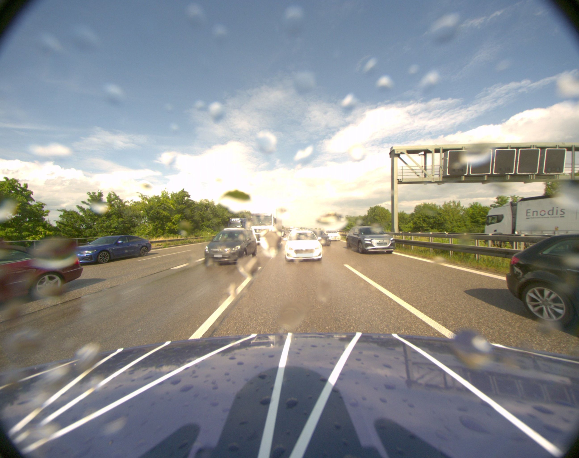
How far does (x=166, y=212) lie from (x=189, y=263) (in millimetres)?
23807

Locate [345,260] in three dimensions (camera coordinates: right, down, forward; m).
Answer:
(2.77, 1.47, 10.34)

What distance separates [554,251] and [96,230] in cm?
3485

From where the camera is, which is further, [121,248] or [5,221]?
[5,221]

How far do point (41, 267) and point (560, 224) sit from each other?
87.3 feet

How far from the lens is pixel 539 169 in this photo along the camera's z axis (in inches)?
606

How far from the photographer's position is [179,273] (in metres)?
8.34

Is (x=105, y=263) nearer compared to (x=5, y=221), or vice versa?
(x=105, y=263)

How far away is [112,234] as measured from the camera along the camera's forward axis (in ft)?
85.6

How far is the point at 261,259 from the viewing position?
11293 millimetres

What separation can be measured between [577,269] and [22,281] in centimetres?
1060

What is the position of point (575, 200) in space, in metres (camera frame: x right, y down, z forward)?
(18.87, -2.05, 13.49)

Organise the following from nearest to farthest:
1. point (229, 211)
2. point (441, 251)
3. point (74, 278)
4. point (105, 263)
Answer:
point (74, 278)
point (441, 251)
point (105, 263)
point (229, 211)

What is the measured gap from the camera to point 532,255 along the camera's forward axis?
3.35 meters

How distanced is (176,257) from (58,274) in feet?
26.2

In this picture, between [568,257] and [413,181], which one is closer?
[568,257]

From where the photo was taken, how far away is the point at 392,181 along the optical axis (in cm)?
1638

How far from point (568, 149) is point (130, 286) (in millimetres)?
30179

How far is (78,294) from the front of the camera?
5.73m

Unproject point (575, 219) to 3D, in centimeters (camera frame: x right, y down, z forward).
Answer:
(1881, -76, 1342)

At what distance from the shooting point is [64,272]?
548 cm

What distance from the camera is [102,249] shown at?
10.7 m

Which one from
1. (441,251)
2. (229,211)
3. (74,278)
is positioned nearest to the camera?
(74,278)
